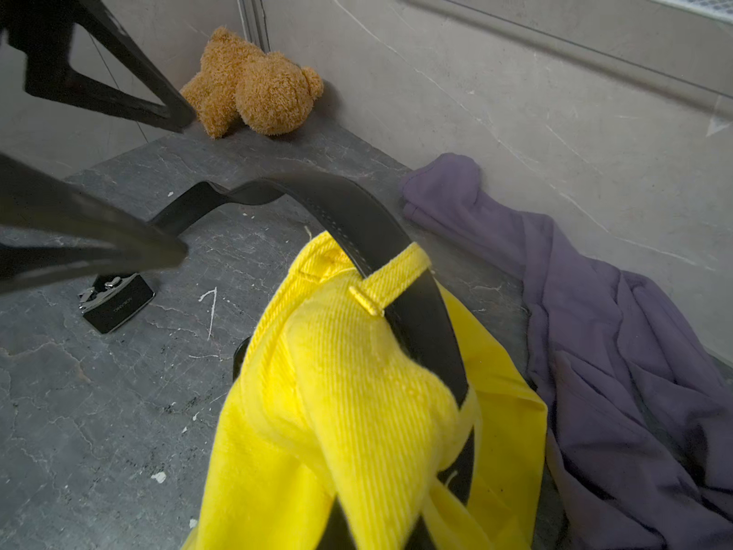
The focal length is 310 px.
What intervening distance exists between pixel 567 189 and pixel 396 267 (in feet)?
1.299

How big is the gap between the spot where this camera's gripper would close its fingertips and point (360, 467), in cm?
2.7

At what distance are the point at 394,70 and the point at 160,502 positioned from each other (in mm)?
578

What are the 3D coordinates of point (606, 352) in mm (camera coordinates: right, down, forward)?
(275, 83, 340)

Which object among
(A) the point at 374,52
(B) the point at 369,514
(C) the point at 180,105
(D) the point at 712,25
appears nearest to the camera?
(B) the point at 369,514

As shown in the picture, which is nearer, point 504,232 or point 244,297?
point 244,297

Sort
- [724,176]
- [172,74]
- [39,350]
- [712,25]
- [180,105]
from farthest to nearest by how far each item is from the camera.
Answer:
[172,74]
[39,350]
[724,176]
[712,25]
[180,105]

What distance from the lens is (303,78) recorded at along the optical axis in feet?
1.733

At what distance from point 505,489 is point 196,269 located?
16.67 inches

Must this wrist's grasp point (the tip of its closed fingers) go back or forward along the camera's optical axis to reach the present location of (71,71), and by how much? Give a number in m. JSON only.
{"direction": "forward", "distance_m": 0.078}

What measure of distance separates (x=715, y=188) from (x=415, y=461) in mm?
434

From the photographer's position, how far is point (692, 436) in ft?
0.906

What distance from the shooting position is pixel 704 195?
12.23 inches

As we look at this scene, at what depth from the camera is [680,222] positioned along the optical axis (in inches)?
13.19

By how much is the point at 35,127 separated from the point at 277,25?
43.9 cm

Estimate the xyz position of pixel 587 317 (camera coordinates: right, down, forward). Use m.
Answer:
(0.272, 0.049, 0.368)

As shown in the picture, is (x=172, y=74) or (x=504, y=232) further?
(x=172, y=74)

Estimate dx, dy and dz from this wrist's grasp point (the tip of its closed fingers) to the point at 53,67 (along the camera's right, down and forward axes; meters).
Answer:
(-0.165, -0.151, 0.070)

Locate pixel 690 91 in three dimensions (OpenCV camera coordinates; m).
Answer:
(0.308, -0.162, 0.280)

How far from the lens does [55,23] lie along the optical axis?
0.152 metres

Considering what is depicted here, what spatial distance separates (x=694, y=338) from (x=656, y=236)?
4.67 inches

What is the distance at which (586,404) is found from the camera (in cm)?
28.9

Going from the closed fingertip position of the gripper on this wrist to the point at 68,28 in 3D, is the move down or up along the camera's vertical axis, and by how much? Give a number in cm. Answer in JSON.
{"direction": "up", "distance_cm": 16.2}

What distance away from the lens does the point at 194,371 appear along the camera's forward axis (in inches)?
13.45

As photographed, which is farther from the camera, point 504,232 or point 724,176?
point 504,232

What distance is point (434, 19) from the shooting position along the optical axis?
0.406m

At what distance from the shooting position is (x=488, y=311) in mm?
389
